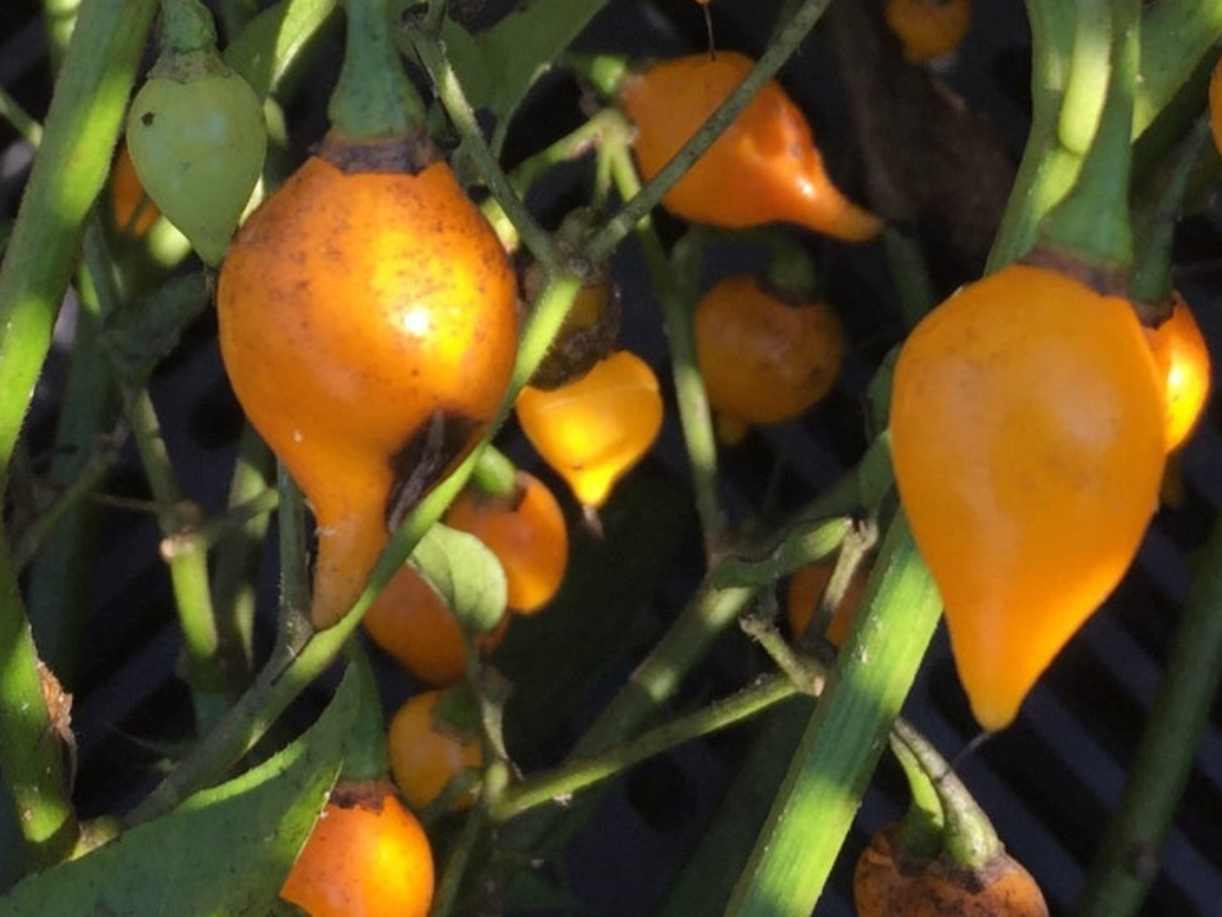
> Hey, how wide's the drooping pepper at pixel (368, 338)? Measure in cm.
About 1.8cm, judging by the image.
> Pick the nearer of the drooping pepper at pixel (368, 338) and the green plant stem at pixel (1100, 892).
The drooping pepper is in front.
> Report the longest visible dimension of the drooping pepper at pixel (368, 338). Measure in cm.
Roughly 2.9cm.
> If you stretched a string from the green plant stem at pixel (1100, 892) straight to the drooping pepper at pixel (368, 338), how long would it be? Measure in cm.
~13.6cm
